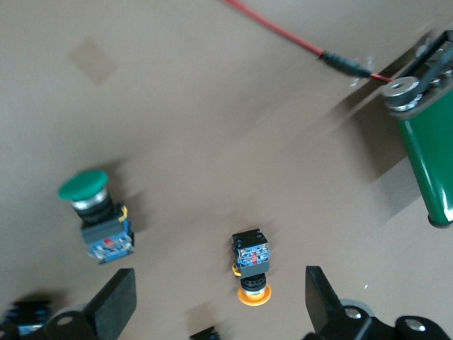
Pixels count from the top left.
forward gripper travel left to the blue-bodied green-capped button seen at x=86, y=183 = 8 centimeters
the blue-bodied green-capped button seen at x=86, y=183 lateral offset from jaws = 12 centimeters left
